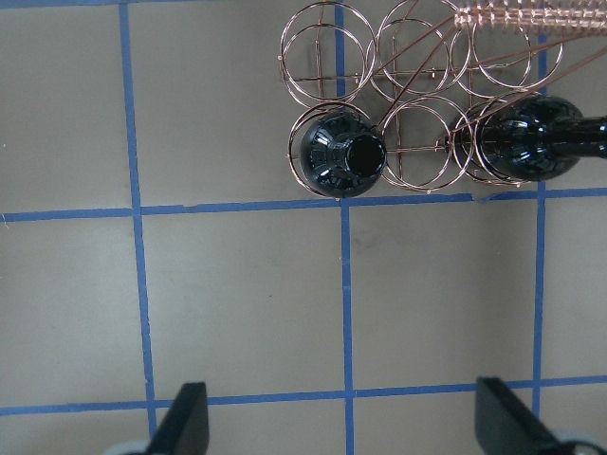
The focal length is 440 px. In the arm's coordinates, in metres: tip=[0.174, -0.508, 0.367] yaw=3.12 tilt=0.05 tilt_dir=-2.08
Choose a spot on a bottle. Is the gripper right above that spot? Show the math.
Bottle: at (342, 151)
Spot straight below the gripper: (310, 260)
Offset right in the image: about 0.014 m
Offset up in the image: about 0.100 m
Image right, in the arm's axes = (cos(yaw), sin(yaw)) = (cos(3.12), sin(3.12)) = (-1.000, 0.022)
Image up, in the arm's axes = (-sin(yaw), cos(yaw)) = (-0.022, -1.000)
Move = offset right * image right + offset up * image up = 0.014 * (-1.000, 0.022) + 0.100 * (-0.022, -1.000) = (-0.016, -0.100) m
Goal = tip + move = (0.174, -0.508) + (-0.016, -0.100) = (0.158, -0.608) m
Length of the move = sqrt((-0.016)^2 + (-0.100)^2) = 0.101 m
Lined up (within 0.02 m)? 0.101 >= 0.02, so no
